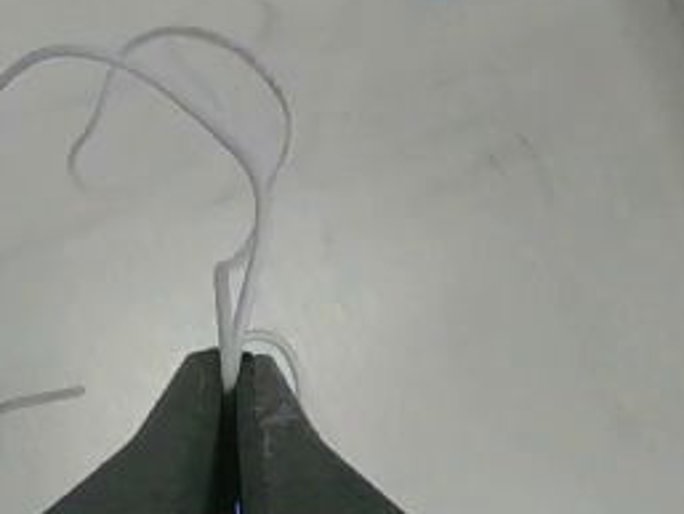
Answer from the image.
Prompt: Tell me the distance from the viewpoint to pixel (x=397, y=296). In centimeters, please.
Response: Pixel (x=397, y=296) sits about 40cm away.

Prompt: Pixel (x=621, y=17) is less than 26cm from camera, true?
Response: No

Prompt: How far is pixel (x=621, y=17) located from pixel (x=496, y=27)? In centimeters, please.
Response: Straight line: 6cm.

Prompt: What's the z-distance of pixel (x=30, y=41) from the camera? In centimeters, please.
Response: Depth: 37cm.

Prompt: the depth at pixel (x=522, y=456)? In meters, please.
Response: Maybe 0.41m.

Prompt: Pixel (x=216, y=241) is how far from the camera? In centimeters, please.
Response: Looks like 38cm.

